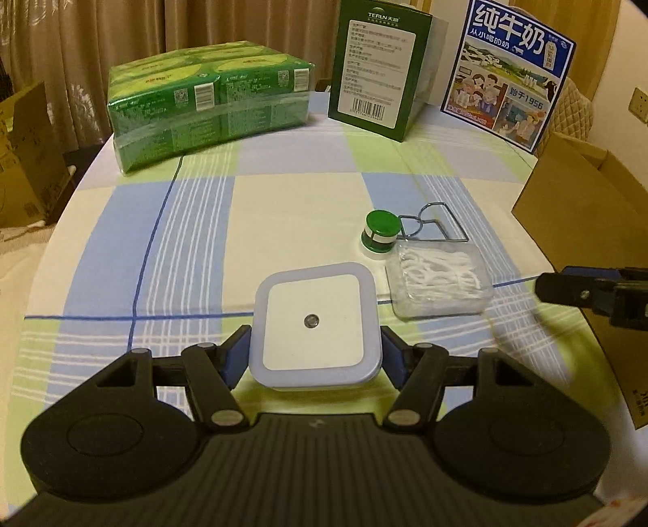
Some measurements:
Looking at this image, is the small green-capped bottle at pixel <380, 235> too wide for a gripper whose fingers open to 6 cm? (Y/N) N
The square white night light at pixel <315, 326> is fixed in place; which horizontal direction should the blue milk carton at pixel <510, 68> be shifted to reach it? left
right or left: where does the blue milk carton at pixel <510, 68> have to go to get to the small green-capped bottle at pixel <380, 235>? left
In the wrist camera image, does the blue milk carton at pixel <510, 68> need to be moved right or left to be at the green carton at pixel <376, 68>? left
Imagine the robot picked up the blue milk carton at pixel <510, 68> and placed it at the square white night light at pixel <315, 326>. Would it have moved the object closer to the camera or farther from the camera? closer
